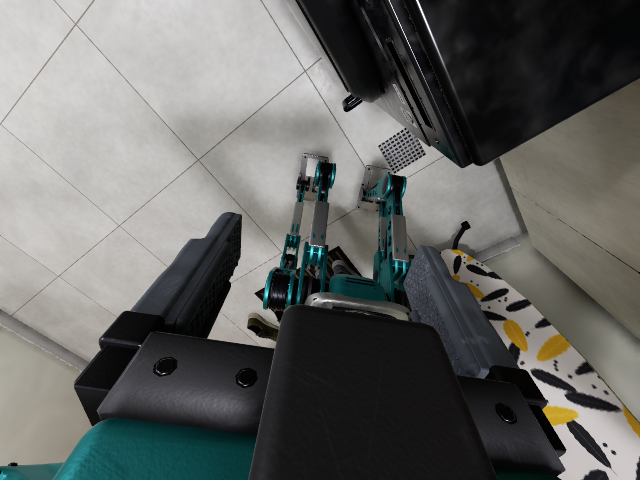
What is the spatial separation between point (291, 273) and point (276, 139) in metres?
0.746

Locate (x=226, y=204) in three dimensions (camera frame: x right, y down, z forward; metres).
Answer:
(-0.446, -0.169, 1.361)

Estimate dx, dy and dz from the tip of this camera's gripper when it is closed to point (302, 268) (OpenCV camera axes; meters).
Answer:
(-0.042, 0.056, 0.462)

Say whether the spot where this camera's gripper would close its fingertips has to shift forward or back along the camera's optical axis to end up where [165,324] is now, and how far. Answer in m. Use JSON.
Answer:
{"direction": "back", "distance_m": 0.074}

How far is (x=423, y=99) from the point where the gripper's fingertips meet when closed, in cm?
22.9

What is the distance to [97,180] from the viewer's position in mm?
1321

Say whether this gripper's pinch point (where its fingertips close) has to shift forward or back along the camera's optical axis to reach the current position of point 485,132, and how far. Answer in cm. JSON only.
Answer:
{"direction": "forward", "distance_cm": 11.0}

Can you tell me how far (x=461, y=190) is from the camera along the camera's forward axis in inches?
50.53

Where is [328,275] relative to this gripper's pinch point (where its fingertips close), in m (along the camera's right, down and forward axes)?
(0.041, 0.183, 1.363)

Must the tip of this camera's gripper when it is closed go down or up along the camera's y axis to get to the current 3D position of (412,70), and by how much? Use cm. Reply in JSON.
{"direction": "up", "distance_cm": 16.9}

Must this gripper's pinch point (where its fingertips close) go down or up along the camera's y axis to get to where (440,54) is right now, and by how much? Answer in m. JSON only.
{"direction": "up", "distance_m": 0.161}

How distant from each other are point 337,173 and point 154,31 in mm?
844

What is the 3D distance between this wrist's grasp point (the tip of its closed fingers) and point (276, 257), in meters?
1.374

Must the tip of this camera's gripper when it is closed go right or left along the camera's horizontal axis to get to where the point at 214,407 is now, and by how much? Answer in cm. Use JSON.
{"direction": "left", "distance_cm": 2.5}

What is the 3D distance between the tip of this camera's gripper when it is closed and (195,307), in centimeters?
8.1

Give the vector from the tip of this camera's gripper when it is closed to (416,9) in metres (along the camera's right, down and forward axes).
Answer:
(0.072, -0.188, 0.067)

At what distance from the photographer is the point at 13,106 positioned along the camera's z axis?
116.8cm

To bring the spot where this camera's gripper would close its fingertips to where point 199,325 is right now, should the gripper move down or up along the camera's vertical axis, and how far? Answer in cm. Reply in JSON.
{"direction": "down", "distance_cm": 2.6}

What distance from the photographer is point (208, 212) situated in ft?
4.548

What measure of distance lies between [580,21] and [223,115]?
3.794 feet
